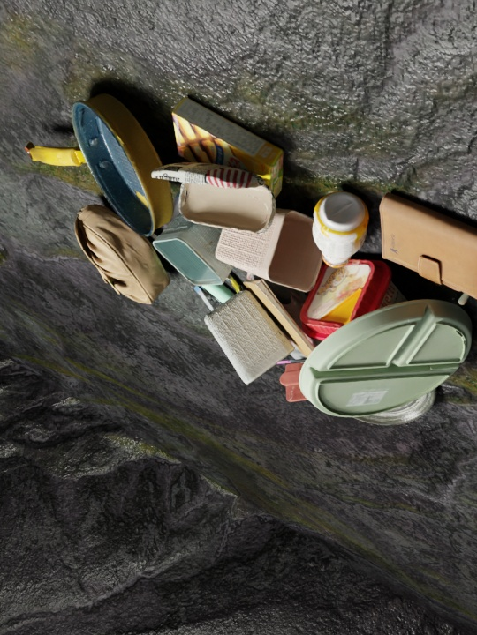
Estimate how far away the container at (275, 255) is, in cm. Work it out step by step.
Edge pixels: (222, 228), (322, 262)
Physical size ≈ 13.3 cm
Size in pixels = √((322 − 222)² + (262 − 228)²) = 106 px
Focal length ≈ 810 px
Depth = focal length × physical size / size in pixels = 810 × 13.3 / 106 = 101.6 cm
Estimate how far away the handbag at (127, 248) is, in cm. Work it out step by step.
Edge pixels: (76, 216), (162, 291)
Physical size ≈ 19.8 cm
Size in pixels = √((162 − 76)² + (291 − 216)²) = 114 px
Depth = focal length × physical size / size in pixels = 810 × 19.8 / 114 = 140.7 cm
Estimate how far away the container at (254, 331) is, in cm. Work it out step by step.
Edge pixels: (223, 303), (271, 368)
Physical size ≈ 12.0 cm
Size in pixels = √((271 − 223)² + (368 − 303)²) = 81 px
Depth = focal length × physical size / size in pixels = 810 × 12.0 / 81 = 120.0 cm
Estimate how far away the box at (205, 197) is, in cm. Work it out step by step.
Edge pixels: (150, 175), (270, 190)
Physical size ≈ 14.4 cm
Size in pixels = √((270 − 150)² + (190 − 175)²) = 121 px
Depth = focal length × physical size / size in pixels = 810 × 14.4 / 121 = 96.4 cm
